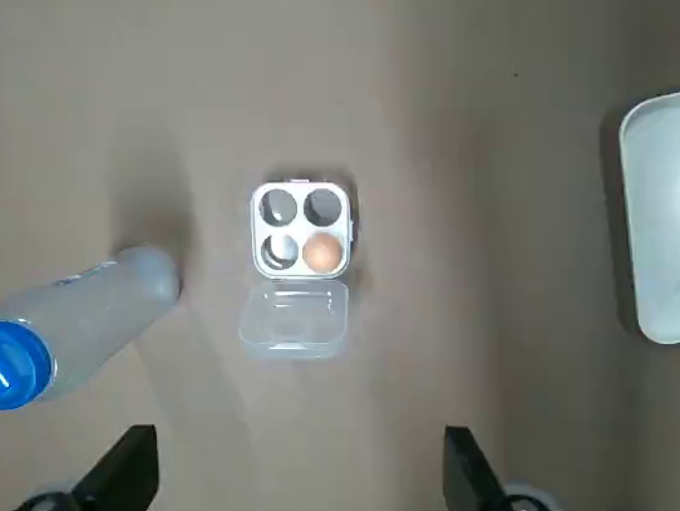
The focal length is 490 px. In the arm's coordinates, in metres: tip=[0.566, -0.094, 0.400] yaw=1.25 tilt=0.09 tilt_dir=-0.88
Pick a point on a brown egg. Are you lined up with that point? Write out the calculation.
Brown egg: pixel (323, 249)
Spot straight below the gripper: (344, 252)
Gap right in the image ≈ -0.022 m
Gap up in the image ≈ 0.004 m
Image right, in the arm's axes = (cos(yaw), sin(yaw)) = (cos(1.25), sin(1.25)) = (0.315, 0.949)
Image up, in the arm's axes = (-sin(yaw), cos(yaw)) = (-0.949, 0.315)
Move = gap right × image right + gap up × image up = -0.022 × (0.315, 0.949) + 0.004 × (-0.949, 0.315) = (-0.011, -0.020) m
New position = tip + move = (0.566, -0.094) + (-0.011, -0.020) = (0.555, -0.114) m
Length of the move = √((-0.011)² + (-0.020)²) = 0.023 m
Lined up (within 0.02 m)? 0.023 ≥ 0.02, so no
